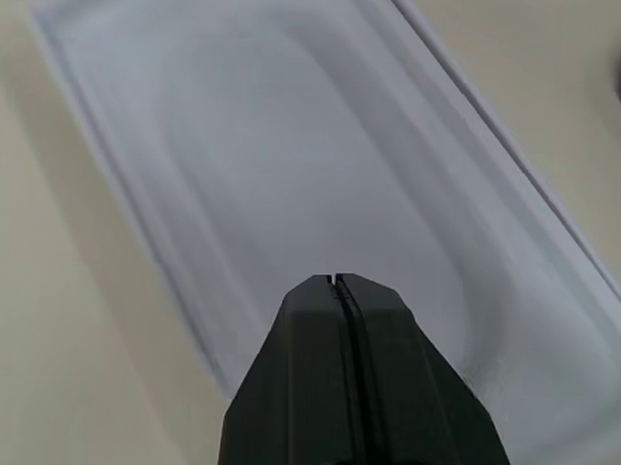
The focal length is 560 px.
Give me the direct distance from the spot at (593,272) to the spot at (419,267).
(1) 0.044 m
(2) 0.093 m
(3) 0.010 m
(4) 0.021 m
1
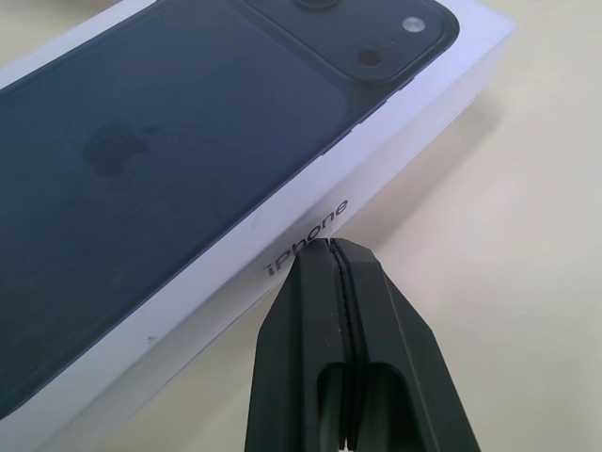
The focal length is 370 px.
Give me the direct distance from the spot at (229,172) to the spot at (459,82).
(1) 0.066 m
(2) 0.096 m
1
